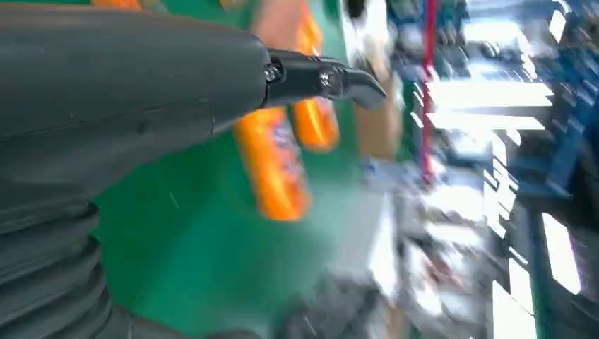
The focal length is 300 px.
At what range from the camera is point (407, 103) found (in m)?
2.926

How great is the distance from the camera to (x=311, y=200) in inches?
28.75
